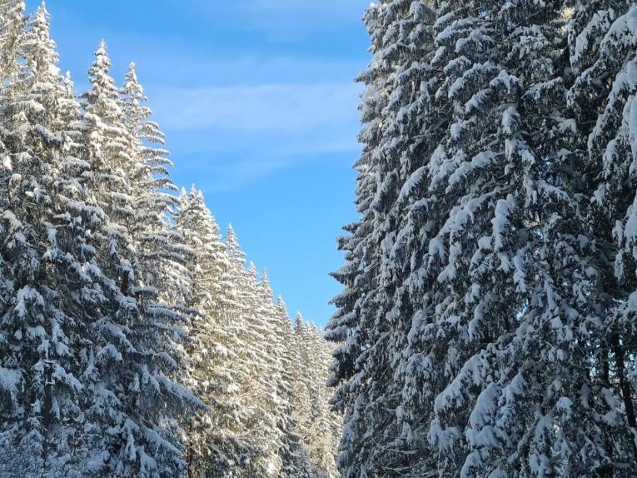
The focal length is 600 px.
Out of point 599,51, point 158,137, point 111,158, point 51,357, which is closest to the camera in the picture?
point 599,51

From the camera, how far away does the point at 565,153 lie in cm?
1414

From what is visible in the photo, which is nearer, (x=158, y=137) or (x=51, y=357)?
(x=51, y=357)

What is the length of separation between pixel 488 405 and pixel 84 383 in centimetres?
1506

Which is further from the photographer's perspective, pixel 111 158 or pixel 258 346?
pixel 258 346

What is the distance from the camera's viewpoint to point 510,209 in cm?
1402

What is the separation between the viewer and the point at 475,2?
16387 millimetres

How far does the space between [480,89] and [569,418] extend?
790 centimetres

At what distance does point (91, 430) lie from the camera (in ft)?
68.0

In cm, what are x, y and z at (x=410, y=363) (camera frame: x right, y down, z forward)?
(244, 339, 1638)

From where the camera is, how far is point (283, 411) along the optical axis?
52.5 metres

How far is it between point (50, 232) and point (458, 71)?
14711mm

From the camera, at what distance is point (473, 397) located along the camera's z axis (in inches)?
571

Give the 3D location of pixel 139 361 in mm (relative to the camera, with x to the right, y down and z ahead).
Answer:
(-7351, 5043, 23683)

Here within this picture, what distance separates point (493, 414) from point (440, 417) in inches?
66.5

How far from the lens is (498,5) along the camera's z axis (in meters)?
16.0

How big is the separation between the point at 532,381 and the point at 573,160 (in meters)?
5.13

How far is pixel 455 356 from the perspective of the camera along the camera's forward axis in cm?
1529

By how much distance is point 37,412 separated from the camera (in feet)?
61.2

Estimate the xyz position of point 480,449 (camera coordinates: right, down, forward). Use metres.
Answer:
(3.44, 4.54, 13.08)

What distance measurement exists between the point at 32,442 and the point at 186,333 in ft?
32.5

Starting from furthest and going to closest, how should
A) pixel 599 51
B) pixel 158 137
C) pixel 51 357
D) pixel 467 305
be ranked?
pixel 158 137
pixel 51 357
pixel 467 305
pixel 599 51

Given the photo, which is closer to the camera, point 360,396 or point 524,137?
point 524,137
